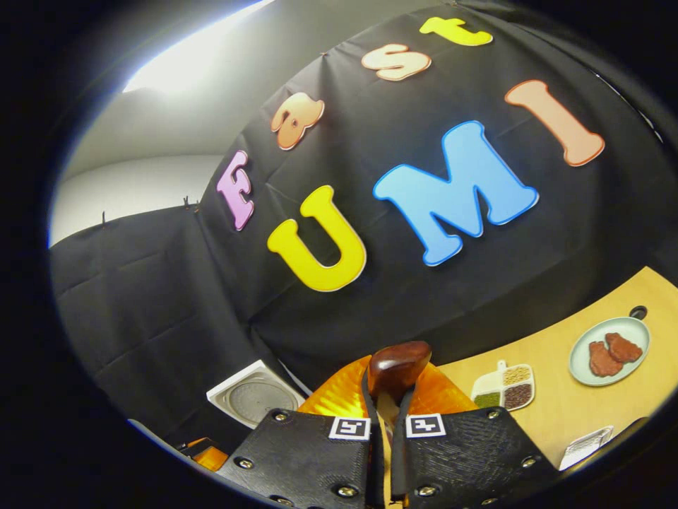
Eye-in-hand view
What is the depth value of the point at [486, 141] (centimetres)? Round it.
40cm
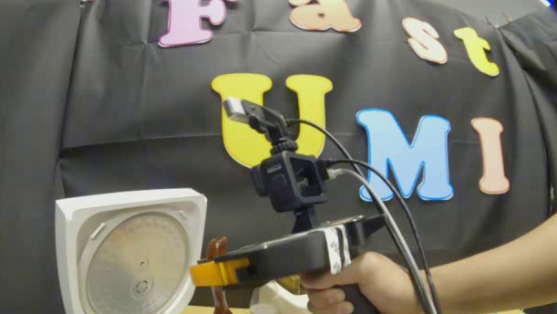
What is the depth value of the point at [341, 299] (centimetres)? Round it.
22cm
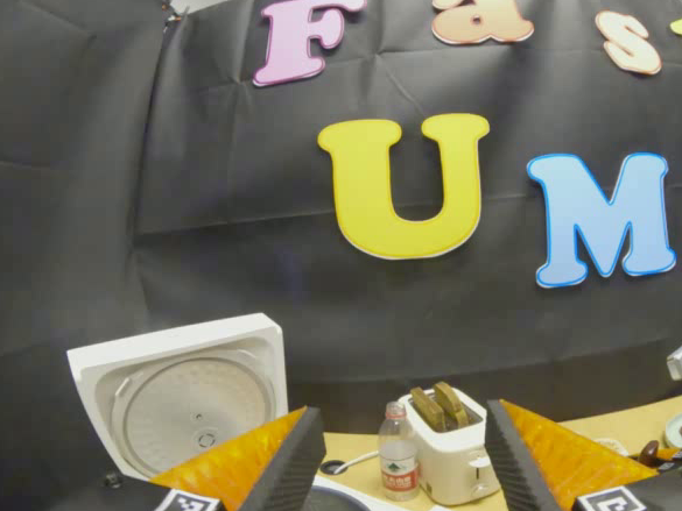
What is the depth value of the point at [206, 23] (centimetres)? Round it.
88cm
